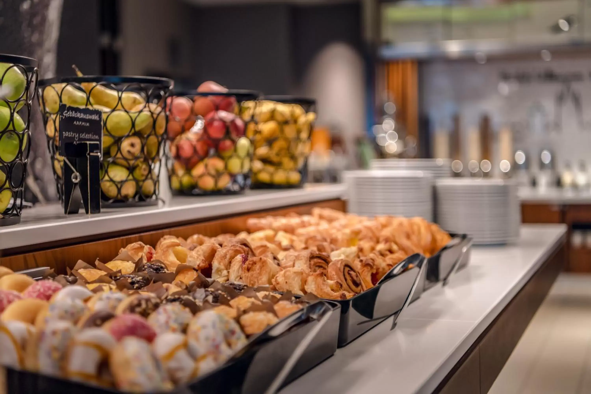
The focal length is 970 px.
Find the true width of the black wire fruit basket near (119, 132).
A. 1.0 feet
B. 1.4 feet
A
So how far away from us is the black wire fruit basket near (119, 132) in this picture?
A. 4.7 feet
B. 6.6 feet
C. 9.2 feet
B
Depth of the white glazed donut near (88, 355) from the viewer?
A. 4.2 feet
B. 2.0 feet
A
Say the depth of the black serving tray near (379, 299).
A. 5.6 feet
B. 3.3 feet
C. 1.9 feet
A
